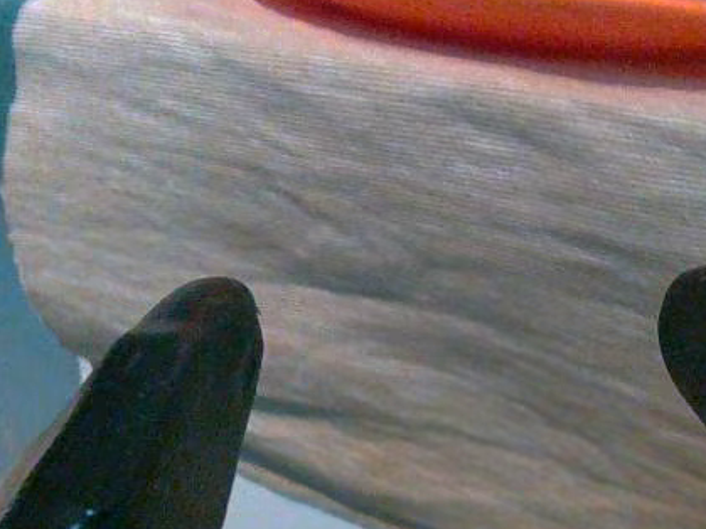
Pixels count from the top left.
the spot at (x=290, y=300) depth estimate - 22 centimeters
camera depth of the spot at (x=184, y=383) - 7 centimeters
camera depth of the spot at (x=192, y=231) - 22 centimeters
